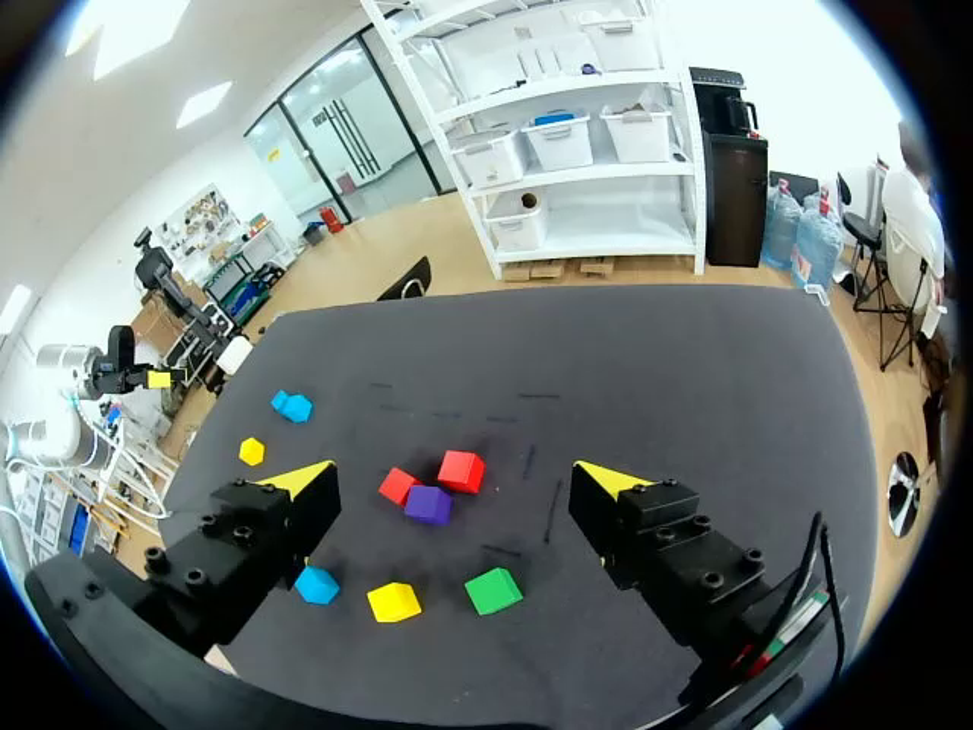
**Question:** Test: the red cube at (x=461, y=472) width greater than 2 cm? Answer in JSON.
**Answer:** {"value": true}

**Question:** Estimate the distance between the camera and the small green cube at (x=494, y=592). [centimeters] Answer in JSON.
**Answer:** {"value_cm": 18.7}

